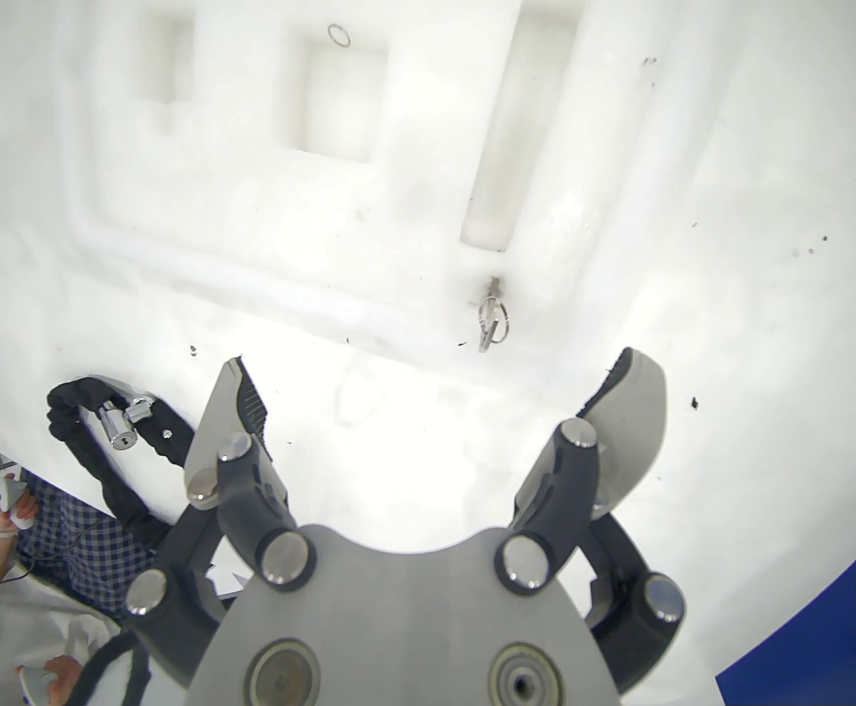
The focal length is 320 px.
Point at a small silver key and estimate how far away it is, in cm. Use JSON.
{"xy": [493, 319], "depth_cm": 15.2}
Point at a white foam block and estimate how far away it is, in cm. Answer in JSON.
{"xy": [221, 220], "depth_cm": 16.4}
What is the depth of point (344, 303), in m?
0.162
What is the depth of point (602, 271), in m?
0.135
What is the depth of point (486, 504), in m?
0.241
